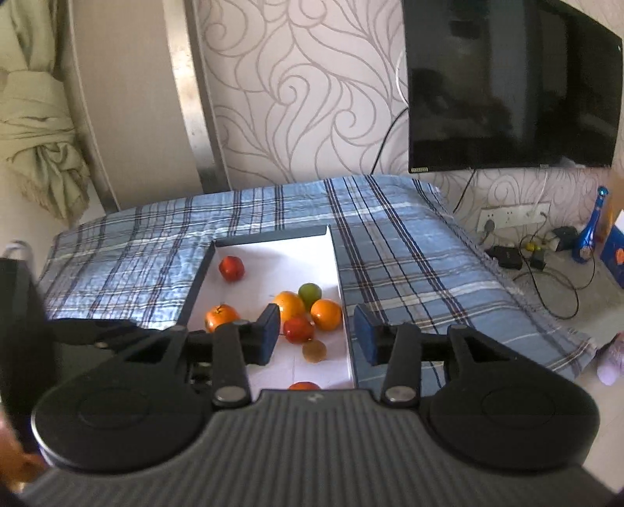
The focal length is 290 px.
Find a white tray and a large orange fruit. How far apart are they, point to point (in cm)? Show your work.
White tray: at (280, 265), depth: about 39.4 cm
Large orange fruit: at (326, 312), depth: about 28.0 cm
Offset across the image: about 7.0 cm
Depth offset = 39.4 - 28.0 = 11.4 cm
Straight-line distance = sqrt(offset across the image^2 + depth offset^2) = sqrt(7.0^2 + 11.4^2) = 13.4 cm
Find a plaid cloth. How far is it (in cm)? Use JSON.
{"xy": [408, 263], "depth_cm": 37.5}
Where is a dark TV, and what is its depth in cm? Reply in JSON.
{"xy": [512, 83], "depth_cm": 52.2}
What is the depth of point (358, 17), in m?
0.516
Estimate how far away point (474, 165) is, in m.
0.652
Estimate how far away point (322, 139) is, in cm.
68.6
